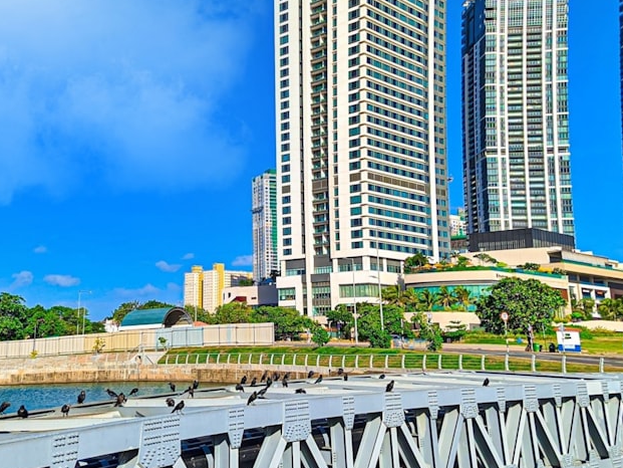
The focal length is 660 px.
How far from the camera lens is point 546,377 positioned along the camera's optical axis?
2701 cm

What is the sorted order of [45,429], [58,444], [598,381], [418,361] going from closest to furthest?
[58,444], [45,429], [598,381], [418,361]

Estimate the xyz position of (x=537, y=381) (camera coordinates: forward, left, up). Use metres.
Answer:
(21.39, -7.05, -4.65)

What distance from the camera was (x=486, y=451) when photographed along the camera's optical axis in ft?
64.0

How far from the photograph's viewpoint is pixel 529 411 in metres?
20.6

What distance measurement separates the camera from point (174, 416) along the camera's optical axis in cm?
1154

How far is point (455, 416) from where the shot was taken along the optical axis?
18.3m

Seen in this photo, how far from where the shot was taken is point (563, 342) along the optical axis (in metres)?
75.9

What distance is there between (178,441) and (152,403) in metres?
5.43

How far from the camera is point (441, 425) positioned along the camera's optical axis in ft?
65.8

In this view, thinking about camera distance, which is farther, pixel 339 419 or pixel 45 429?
pixel 339 419

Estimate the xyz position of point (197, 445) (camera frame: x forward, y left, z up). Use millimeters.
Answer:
(16509, 2906, -5341)

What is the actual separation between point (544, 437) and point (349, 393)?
9880 millimetres

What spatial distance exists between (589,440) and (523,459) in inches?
175

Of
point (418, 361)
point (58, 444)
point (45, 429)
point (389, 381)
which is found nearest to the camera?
point (58, 444)

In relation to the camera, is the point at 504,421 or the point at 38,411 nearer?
the point at 38,411

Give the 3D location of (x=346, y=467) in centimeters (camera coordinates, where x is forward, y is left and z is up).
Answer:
(1553, -78, -545)

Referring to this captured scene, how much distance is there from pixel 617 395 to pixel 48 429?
20.7m

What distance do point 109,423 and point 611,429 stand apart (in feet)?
64.4

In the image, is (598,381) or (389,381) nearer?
(389,381)

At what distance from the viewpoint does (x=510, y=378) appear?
81.4 ft

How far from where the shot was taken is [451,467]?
1805 centimetres

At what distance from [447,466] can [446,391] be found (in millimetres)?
1941
